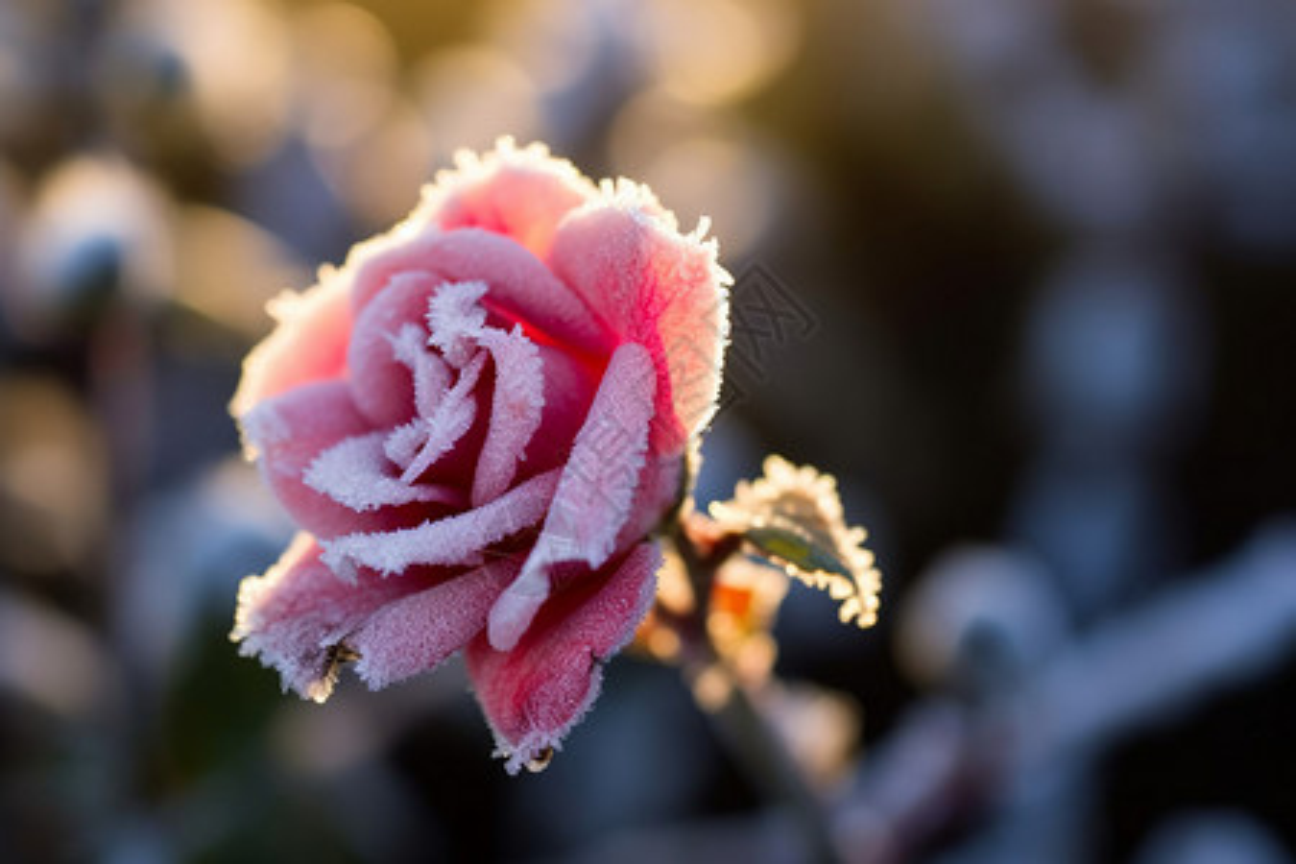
How broad is the rose bloom?
a) 5.6 centimetres b) 3.1 centimetres
Answer: a) 5.6 centimetres
How long is the rose petal at (588, 491) in actual size?
a) 1.9 centimetres b) 3.2 centimetres
Answer: b) 3.2 centimetres
